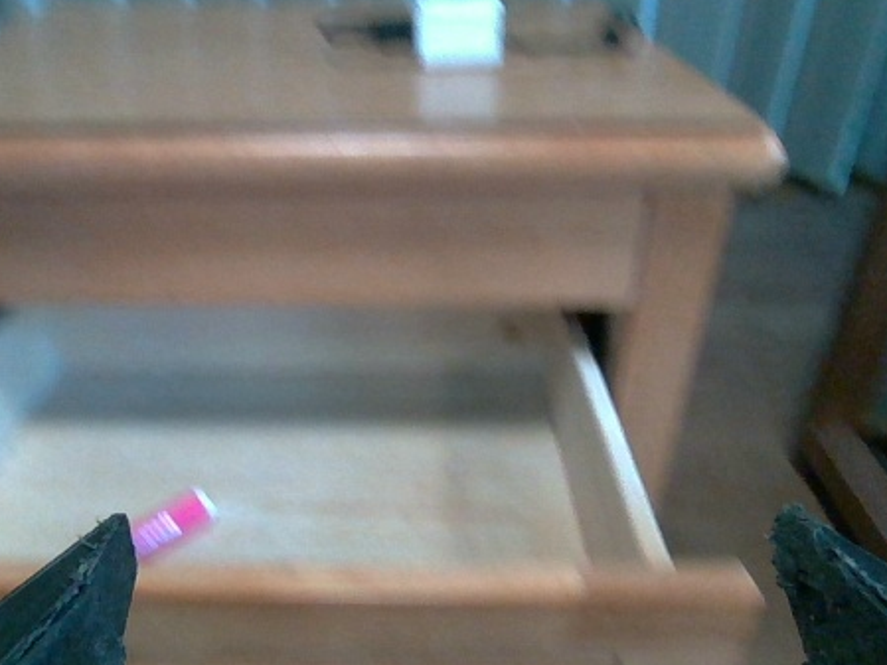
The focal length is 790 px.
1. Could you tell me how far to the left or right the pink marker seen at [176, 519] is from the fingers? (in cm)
Left by 11.9 centimetres.
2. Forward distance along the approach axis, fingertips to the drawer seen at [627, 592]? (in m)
0.097 metres.
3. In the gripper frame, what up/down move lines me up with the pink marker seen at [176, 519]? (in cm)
Down by 21.8 centimetres.
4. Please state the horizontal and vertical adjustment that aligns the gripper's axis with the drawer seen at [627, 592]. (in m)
Right by 0.068 metres and down by 0.114 metres.
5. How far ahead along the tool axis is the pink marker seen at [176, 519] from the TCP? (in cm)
24.7 centimetres.
